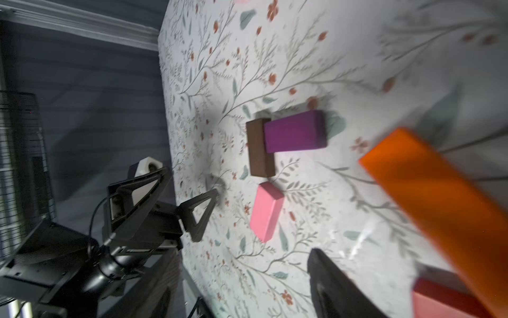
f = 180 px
[request] Can I get the width of the pink block @ <268, 202> (cm)? Round it. Return JSON.
[reply] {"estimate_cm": 3}
[request] Estimate the physical length of the pink block @ <268, 202> from the picture. (Unit: cm) Round it. Return JSON.
[reply] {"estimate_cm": 6}
[request] Depth comparison between the purple block @ <293, 133> and the orange bar @ <432, 198>: which is farther? Return JSON.
[reply] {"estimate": "purple block"}
[request] What is the maximum extent of the purple block @ <293, 133> (cm)? Round it. Return JSON.
[reply] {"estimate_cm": 6}
